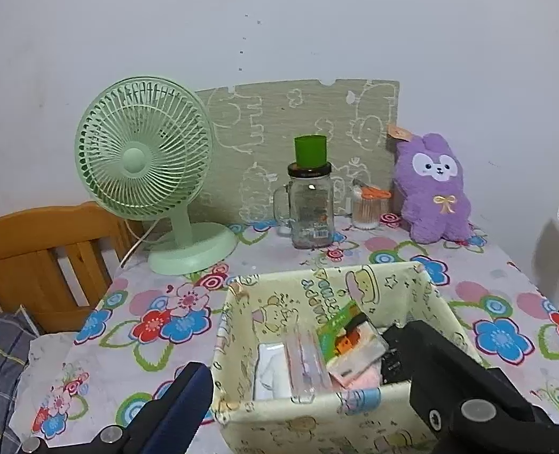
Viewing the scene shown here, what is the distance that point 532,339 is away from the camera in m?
0.298

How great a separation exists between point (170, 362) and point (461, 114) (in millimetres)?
687

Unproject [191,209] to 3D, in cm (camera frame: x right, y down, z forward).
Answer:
(-19.0, -4.1, 69.7)

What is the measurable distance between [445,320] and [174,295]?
38.8 cm

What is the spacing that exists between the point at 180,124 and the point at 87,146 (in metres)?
0.149

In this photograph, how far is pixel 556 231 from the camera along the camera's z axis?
2.219ft

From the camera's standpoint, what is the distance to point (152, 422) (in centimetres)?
7.4

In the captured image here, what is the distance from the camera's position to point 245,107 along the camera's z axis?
2.005ft

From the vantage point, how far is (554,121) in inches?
22.07

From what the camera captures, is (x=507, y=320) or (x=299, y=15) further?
(x=299, y=15)

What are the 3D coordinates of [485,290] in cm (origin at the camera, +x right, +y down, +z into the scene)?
(29.3, 8.6, 39.9)

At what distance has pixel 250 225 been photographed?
68.3cm

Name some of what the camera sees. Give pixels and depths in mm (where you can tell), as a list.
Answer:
- clear case (307, 368)
- purple bunny plush (432, 196): 531 mm
- pale yellow cartoon-print fabric basket (333, 416): 185 mm

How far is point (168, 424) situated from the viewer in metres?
0.076

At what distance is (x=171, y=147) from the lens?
41.7 centimetres

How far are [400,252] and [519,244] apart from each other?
46.6cm

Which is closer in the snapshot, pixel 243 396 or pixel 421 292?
pixel 243 396

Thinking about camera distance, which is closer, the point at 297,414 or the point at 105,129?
the point at 297,414
